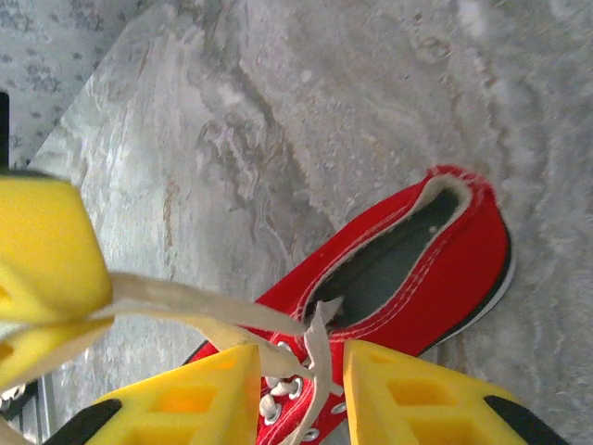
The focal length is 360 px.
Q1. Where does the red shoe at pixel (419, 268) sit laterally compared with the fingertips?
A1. Right 0.041 m.

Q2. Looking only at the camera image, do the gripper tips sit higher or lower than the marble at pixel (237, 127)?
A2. Lower.

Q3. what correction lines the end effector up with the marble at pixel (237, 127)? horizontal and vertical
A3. Left 0.050 m / up 0.016 m.

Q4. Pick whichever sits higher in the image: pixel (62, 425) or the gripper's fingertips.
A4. The gripper's fingertips.

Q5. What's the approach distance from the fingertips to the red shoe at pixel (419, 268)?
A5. 0.037 m.

